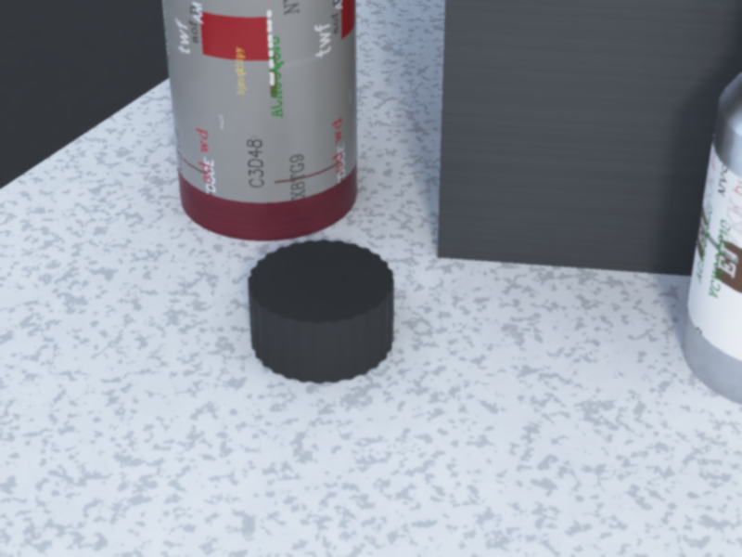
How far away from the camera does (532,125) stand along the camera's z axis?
1.420ft

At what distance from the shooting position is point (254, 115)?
0.446 m

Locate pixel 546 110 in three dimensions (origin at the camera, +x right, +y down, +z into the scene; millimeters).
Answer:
(53, -50, 429)

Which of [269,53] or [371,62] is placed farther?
[371,62]

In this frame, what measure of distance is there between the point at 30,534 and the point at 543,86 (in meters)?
0.193

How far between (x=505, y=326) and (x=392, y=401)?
50 millimetres

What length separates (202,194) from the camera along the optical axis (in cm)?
47.1

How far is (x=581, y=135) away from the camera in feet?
1.419

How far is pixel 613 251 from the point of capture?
0.454 meters

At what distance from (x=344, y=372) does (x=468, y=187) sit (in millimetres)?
77

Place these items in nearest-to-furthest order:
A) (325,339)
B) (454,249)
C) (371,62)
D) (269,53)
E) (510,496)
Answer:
1. (510,496)
2. (325,339)
3. (269,53)
4. (454,249)
5. (371,62)

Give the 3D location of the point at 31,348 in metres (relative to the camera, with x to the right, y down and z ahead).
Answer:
(-0.101, 0.021, 0.425)

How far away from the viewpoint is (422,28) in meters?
0.607

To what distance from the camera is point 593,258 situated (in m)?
0.457

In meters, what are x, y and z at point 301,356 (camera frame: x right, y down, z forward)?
(-0.020, 0.022, 0.406)

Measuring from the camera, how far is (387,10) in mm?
622

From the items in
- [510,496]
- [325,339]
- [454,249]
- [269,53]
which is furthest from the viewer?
[454,249]

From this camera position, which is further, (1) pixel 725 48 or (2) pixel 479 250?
(2) pixel 479 250

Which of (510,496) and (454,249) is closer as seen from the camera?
(510,496)

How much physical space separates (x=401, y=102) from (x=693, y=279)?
7.01 inches

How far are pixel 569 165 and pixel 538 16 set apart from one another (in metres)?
0.050

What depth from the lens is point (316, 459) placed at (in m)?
0.385

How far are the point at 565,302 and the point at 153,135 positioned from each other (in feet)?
0.579
